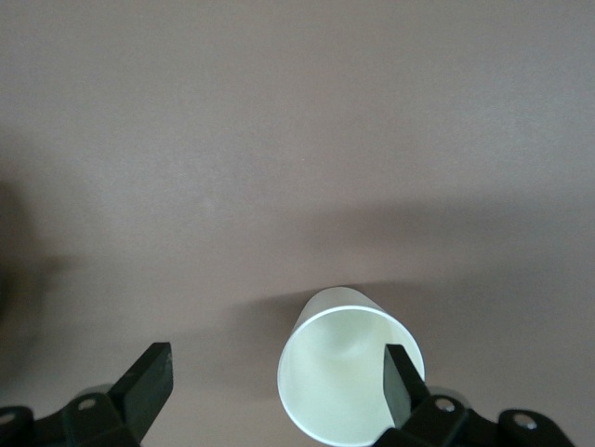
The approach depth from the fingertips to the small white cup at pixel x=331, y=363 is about 9 cm.
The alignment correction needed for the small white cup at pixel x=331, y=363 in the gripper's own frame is 3 cm right and 4 cm down.
